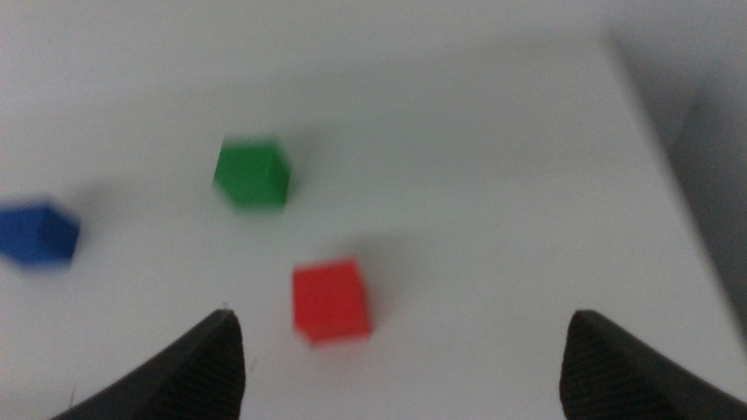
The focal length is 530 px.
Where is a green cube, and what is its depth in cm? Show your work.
Pixel: (252, 168)
Edge pixels: (215, 172), (288, 172)
Size in the image = 288 - 215 = 73 px
True size ≈ 6.7 cm
Distance from the camera = focal length × true size / size in the image = 530 × 6.7 / 73 = 48.6 cm
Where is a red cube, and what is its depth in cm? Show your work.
Pixel: (330, 313)
Edge pixels: (322, 264), (334, 339)
Size in the image = √((334 - 322)² + (339 - 264)²) = 76 px
True size ≈ 5.8 cm
Distance from the camera = focal length × true size / size in the image = 530 × 5.8 / 76 = 40.4 cm
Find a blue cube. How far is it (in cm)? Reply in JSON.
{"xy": [40, 231], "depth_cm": 45.5}
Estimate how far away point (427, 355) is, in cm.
40.8
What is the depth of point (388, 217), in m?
0.477
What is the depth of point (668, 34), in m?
0.582
